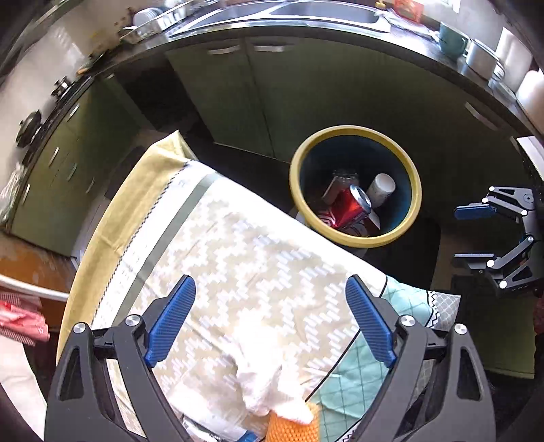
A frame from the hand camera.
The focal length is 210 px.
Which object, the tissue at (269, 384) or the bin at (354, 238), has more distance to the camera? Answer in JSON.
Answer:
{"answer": "bin"}
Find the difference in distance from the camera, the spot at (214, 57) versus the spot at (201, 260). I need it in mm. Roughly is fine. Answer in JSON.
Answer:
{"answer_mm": 280}
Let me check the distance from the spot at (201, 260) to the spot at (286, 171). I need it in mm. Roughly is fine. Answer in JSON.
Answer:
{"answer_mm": 847}
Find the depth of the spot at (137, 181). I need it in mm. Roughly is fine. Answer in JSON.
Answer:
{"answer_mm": 307}
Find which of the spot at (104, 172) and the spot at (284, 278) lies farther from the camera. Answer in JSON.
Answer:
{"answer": "spot at (104, 172)"}
